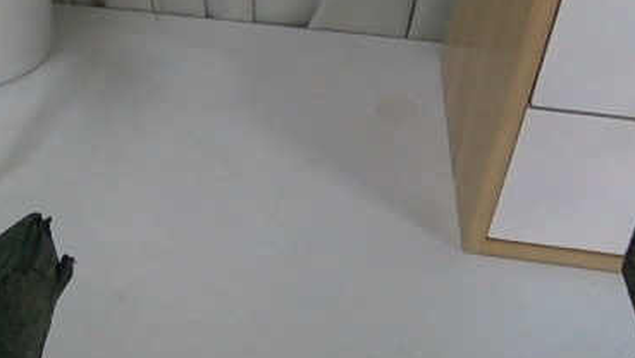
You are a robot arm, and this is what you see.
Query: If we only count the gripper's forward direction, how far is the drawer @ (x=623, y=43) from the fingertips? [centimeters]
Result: 25.1 centimeters
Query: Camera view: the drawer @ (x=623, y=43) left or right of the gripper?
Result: Right
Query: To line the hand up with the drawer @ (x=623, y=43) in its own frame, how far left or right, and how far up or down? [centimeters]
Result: Right 17.8 centimeters / down 7.9 centimeters
